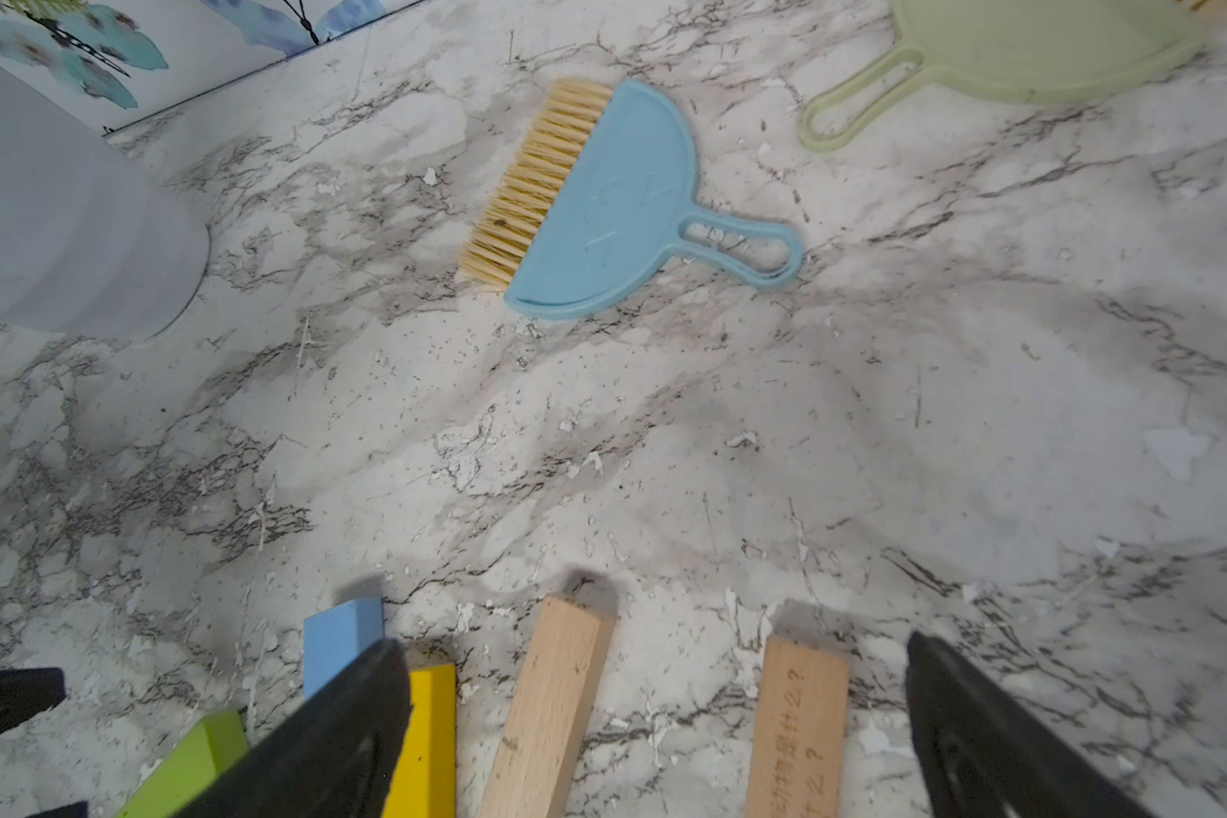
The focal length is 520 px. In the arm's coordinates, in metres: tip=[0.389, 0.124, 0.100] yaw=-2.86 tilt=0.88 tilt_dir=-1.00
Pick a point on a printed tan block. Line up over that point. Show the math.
Printed tan block: at (794, 736)
Where the gripper would land: (733, 636)
Error right in the picture ≈ 0.018 m
Error up in the picture ≈ -0.023 m
Picture right, in the arm's axes = (cos(yaw), sin(yaw)) = (cos(-2.86), sin(-2.86)) = (-0.961, -0.278)
Picture up, in the arm's axes = (-sin(yaw), cos(yaw)) = (0.278, -0.961)
Move = error right * picture right + error up * picture up = 0.018 * (-0.961, -0.278) + (-0.023) * (0.278, -0.961) = (-0.024, 0.017) m
Goal = tip + move = (0.389, 0.124) + (-0.024, 0.017) = (0.365, 0.141) m
Distance to move = sqrt((-0.024)^2 + 0.017^2) = 0.029 m
Lined up before moving (within 0.02 m)? 0.029 >= 0.02, so no
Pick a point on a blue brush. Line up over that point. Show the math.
Blue brush: at (602, 206)
Where the gripper would land: (733, 636)
Error right in the picture ≈ -0.051 m
Error up in the picture ≈ 0.171 m
Picture right, in the arm's axes = (cos(yaw), sin(yaw)) = (cos(-2.86), sin(-2.86)) = (-0.961, -0.278)
Picture up, in the arm's axes = (-sin(yaw), cos(yaw)) = (0.278, -0.961)
Move = error right * picture right + error up * picture up = -0.051 * (-0.961, -0.278) + 0.171 * (0.278, -0.961) = (0.097, -0.150) m
Goal = tip + move = (0.389, 0.124) + (0.097, -0.150) = (0.486, -0.026) m
Distance to move = sqrt(0.097^2 + (-0.150)^2) = 0.179 m
Lined up before moving (within 0.02 m)? 0.179 >= 0.02, so no
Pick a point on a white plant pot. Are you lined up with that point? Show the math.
White plant pot: at (37, 214)
Where the gripper would land: (733, 636)
Error right in the picture ≈ -0.320 m
Error up in the picture ≈ 0.174 m
Picture right, in the arm's axes = (cos(yaw), sin(yaw)) = (cos(-2.86), sin(-2.86)) = (-0.961, -0.278)
Picture up, in the arm's axes = (-sin(yaw), cos(yaw)) = (0.278, -0.961)
Move = error right * picture right + error up * picture up = -0.320 * (-0.961, -0.278) + 0.174 * (0.278, -0.961) = (0.356, -0.078) m
Goal = tip + move = (0.389, 0.124) + (0.356, -0.078) = (0.745, 0.046) m
Distance to move = sqrt(0.356^2 + (-0.078)^2) = 0.364 m
Lined up (within 0.02 m)? 0.364 >= 0.02, so no
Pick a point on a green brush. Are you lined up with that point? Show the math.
Green brush: at (1021, 18)
Where the gripper would land: (733, 636)
Error right in the picture ≈ 0.126 m
Error up in the picture ≈ 0.209 m
Picture right, in the arm's axes = (cos(yaw), sin(yaw)) = (cos(-2.86), sin(-2.86)) = (-0.961, -0.278)
Picture up, in the arm's axes = (-sin(yaw), cos(yaw)) = (0.278, -0.961)
Move = error right * picture right + error up * picture up = 0.126 * (-0.961, -0.278) + 0.209 * (0.278, -0.961) = (-0.063, -0.236) m
Goal = tip + move = (0.389, 0.124) + (-0.063, -0.236) = (0.326, -0.112) m
Distance to move = sqrt((-0.063)^2 + (-0.236)^2) = 0.244 m
Lined up (within 0.02 m)? 0.244 >= 0.02, so no
